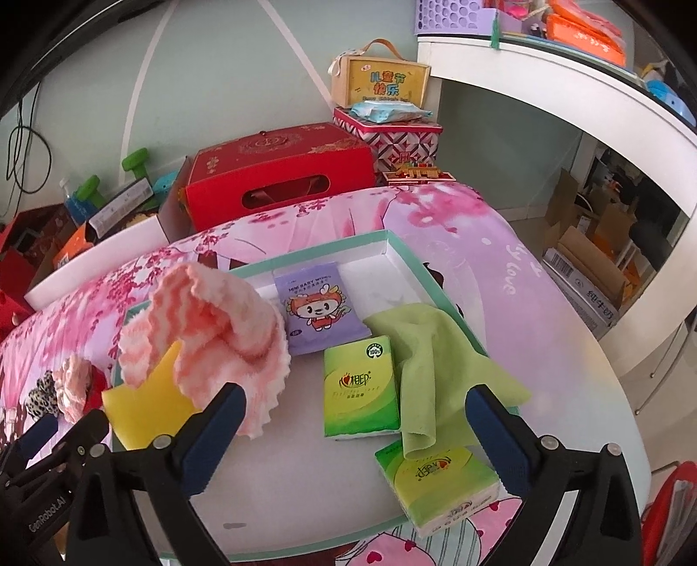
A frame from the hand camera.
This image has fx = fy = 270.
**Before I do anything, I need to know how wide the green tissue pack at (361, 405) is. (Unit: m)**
About 0.046 m

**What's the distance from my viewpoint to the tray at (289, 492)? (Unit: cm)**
About 14.5 cm

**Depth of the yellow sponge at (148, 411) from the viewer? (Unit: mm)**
About 123 mm

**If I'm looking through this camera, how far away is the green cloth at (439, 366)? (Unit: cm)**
About 14.8 cm

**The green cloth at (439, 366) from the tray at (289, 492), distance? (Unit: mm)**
About 129 mm

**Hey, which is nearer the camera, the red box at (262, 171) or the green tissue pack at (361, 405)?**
The green tissue pack

